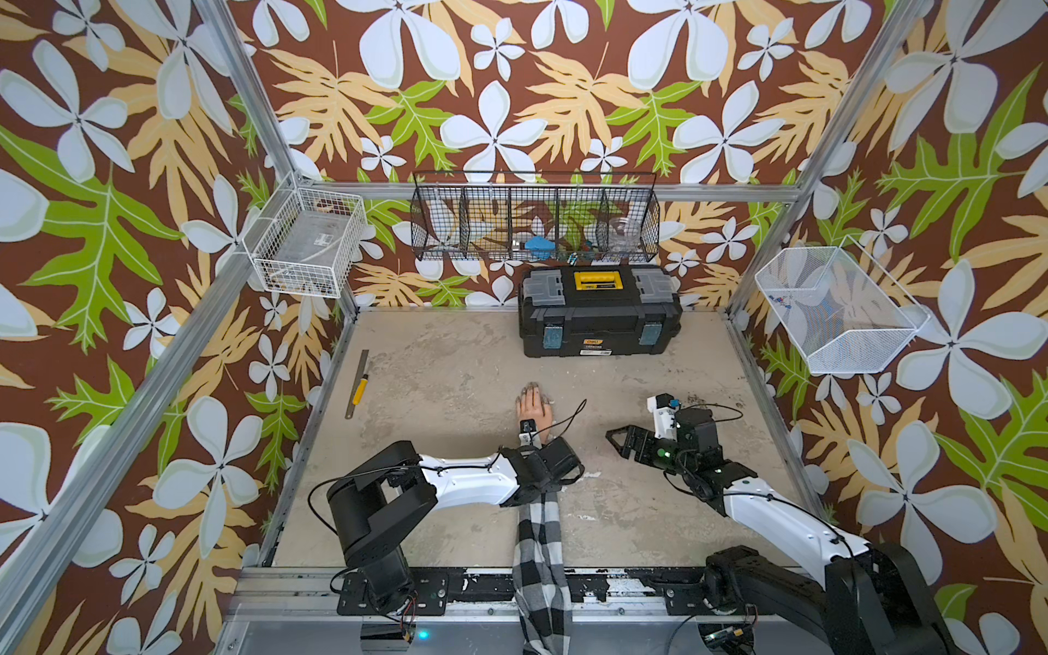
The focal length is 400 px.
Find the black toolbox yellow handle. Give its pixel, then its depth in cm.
(605, 309), 99.0 cm
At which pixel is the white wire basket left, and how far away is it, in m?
(304, 242), 0.868 m
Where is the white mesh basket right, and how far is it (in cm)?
(845, 313), 83.1 cm
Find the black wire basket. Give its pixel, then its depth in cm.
(571, 216), 99.5 cm
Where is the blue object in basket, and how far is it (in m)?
(537, 245), 0.962 m
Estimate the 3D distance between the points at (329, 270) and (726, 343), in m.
1.05
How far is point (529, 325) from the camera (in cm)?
99.9
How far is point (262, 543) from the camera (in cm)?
85.2
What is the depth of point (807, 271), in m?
0.97
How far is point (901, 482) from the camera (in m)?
0.70
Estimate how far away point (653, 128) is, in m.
0.85
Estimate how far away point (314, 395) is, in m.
1.08
